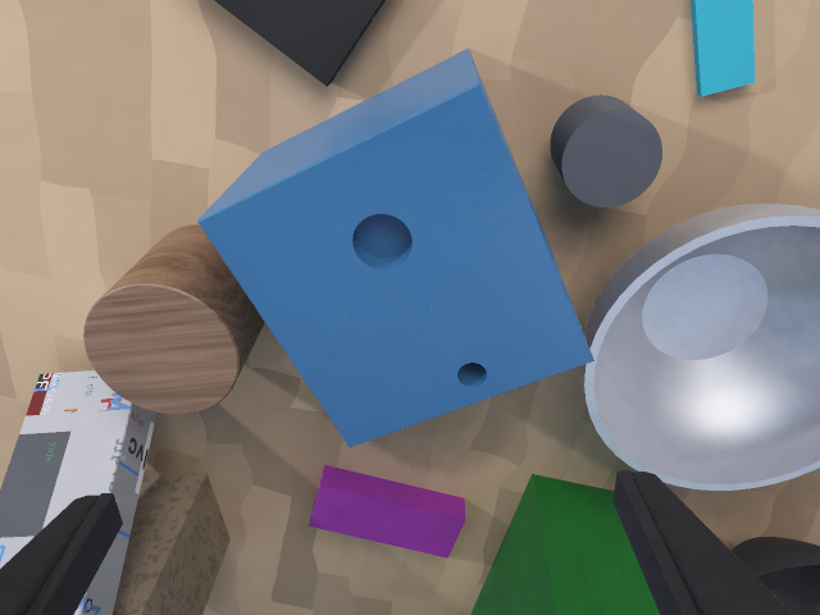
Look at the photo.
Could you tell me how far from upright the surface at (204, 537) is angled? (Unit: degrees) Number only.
0

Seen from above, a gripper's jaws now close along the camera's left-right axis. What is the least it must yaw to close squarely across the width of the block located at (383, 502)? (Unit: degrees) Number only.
79

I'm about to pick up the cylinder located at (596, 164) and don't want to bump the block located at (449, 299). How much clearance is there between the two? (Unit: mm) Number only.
13

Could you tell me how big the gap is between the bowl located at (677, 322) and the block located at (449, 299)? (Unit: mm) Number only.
8

